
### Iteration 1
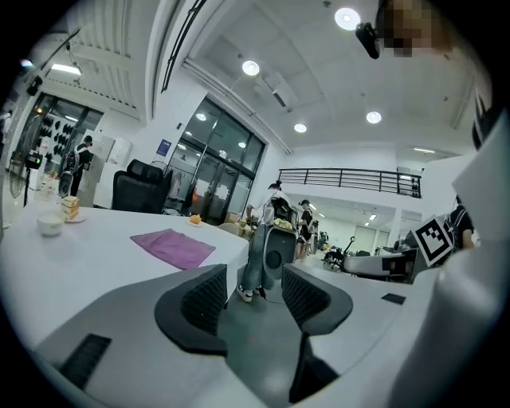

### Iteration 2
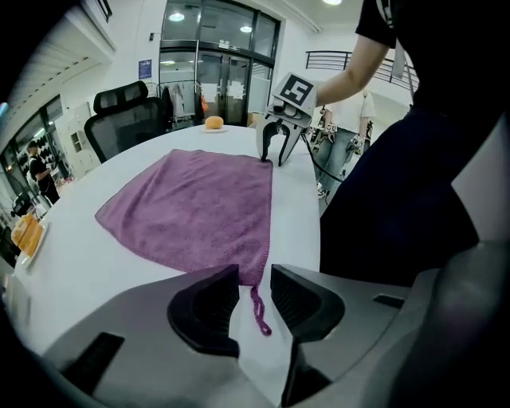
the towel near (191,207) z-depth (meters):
0.16
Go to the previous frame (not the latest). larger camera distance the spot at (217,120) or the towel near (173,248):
spot at (217,120)
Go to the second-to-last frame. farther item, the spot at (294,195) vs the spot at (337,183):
spot at (294,195)
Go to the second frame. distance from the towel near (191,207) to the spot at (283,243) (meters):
0.13
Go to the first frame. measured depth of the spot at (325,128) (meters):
4.33
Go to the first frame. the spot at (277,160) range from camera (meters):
6.12
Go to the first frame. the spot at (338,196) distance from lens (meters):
3.98
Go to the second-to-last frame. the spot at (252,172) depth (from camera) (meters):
5.56
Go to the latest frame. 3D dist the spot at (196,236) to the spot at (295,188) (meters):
0.19
